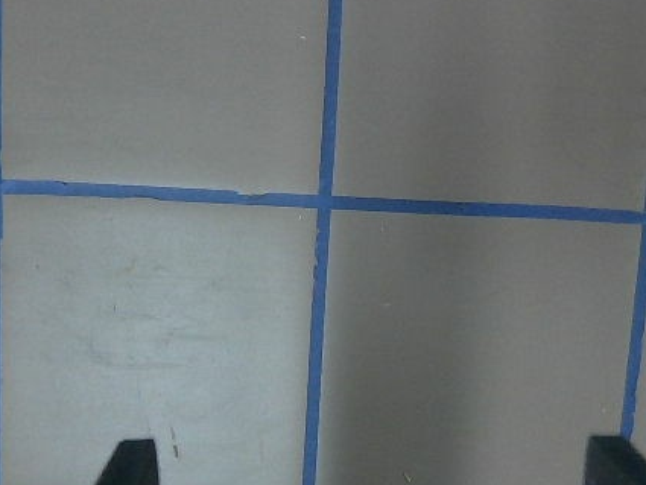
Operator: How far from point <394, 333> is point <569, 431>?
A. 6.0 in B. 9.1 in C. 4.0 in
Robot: A. 6.0 in
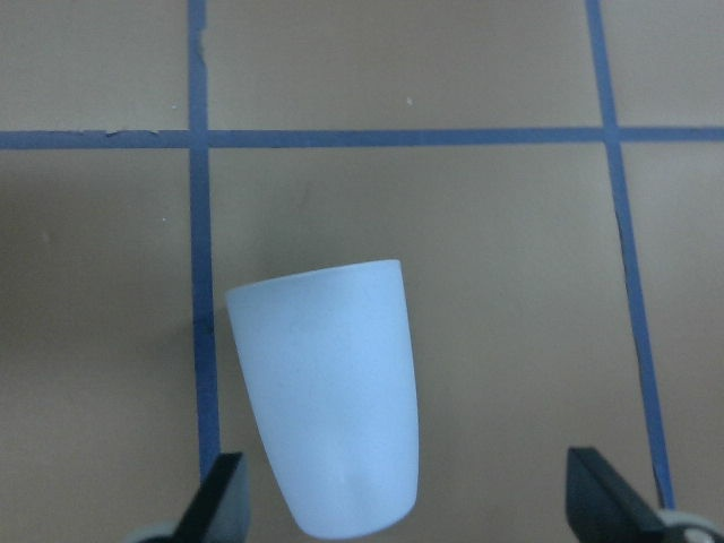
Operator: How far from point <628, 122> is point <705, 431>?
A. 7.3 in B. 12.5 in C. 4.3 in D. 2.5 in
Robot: A. 7.3 in
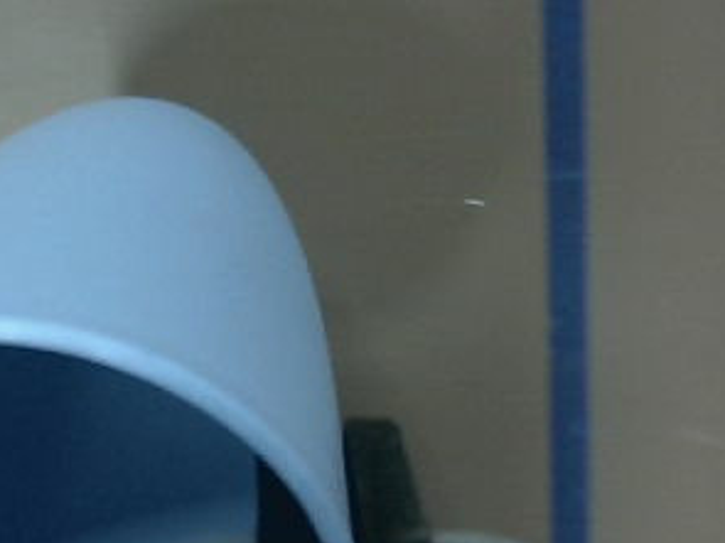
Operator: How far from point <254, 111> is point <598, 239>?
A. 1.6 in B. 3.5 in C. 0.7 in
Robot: B. 3.5 in
